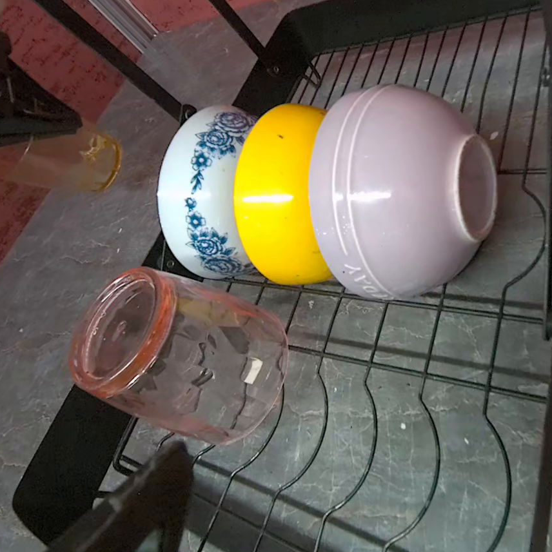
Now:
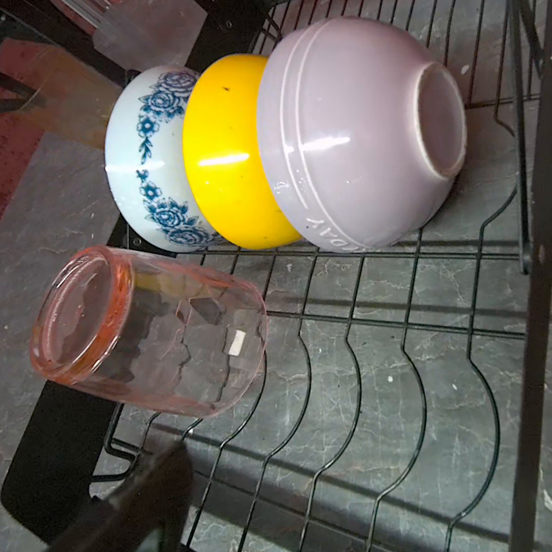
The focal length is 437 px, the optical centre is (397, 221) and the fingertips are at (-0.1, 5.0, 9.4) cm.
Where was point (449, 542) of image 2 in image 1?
out of view
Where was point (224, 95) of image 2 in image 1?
[279, 141]
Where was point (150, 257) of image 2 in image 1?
[188, 282]
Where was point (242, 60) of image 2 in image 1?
[297, 111]
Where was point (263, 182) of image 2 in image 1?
[307, 225]
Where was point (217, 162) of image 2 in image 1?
[262, 200]
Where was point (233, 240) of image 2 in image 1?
[265, 273]
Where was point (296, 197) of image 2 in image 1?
[338, 243]
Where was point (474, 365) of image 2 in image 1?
[489, 421]
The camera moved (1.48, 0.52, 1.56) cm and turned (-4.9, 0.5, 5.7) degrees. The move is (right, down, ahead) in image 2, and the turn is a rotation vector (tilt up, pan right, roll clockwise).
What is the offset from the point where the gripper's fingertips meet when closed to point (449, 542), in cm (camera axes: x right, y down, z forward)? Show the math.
Same point in image 1: out of view, so can't triangulate
Depth ~ 18.2 cm
Right of the camera ~ 2.1 cm
Down from the camera ~ 12.6 cm
Offset = (right, down, depth) - fingertips = (2.1, 12.6, 18.2) - (-0.1, 5.0, 9.4) = (2.2, 7.6, 8.8) cm
If I closed now, would that point be between the fingertips? no
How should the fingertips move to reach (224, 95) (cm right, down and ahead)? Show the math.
Same point in image 1: (279, 141)
Lens distortion: small
Without the rotation = (279, 141) rotated by (4.9, -0.5, -5.7) degrees = (263, 114)
Shift in x = 263 - 224 = 39 px
Pixels from centre = 263 - 397 = -134 px
Depth = (focal length * move right - pixels from centre * move ahead) / shift = (437 * 1.48 - (-134) * 1.56) / 39 = (646.76 - (-209.04)) / 39 = 855.8 / 39 = 21.9 cm
Right of the camera ~ -8.7 cm
Down from the camera ~ -5.9 cm
Offset = (right, down, depth) - fingertips = (-8.7, -5.9, 21.9) - (-0.1, 5.0, 9.4) = (-8.6, -10.9, 12.5) cm
If I closed now, would that point be between the fingertips? no
